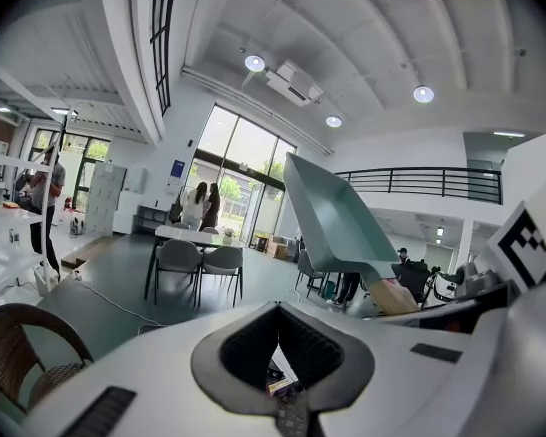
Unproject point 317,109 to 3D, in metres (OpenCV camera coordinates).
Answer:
(1.640, -4.140, 4.917)

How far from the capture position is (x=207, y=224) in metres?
3.111

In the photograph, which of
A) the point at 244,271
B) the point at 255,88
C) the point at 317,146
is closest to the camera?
the point at 244,271

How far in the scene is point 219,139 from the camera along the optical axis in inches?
177.77

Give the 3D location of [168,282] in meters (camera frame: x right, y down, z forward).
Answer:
(-1.457, 0.870, 1.757)

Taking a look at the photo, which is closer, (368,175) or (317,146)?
(368,175)

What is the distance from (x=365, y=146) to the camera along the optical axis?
463.7cm

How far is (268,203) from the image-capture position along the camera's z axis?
18.320ft

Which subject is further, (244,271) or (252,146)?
(252,146)

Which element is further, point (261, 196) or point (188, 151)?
point (261, 196)

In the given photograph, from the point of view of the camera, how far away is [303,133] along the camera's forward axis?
5.207m

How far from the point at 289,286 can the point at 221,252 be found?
5.840 ft

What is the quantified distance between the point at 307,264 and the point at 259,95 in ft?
17.779

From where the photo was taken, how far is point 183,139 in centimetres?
383.2

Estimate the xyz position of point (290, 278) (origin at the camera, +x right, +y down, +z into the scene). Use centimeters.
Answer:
(39.2, 135.5, 323.1)

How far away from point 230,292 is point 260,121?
17.820ft

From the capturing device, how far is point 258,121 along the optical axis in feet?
16.319

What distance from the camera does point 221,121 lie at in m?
4.480

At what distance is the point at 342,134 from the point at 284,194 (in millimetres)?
3538

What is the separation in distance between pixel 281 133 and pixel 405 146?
4268 mm

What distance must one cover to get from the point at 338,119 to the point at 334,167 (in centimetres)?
187.7

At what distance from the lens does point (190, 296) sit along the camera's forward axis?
163.7 centimetres

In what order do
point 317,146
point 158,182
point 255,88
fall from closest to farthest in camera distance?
point 158,182 → point 255,88 → point 317,146
